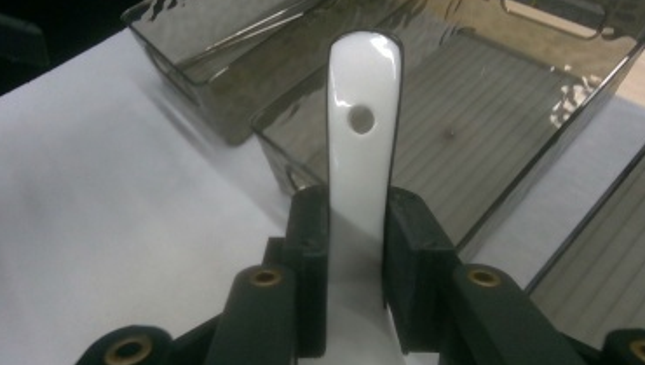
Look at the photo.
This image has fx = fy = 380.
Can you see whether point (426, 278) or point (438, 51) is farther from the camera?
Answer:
point (438, 51)
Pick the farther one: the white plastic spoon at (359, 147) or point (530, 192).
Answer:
point (530, 192)
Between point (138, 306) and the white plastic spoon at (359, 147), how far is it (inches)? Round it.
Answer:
10
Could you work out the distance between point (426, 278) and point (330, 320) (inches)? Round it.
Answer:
1
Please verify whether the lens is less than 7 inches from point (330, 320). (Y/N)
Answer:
Y.
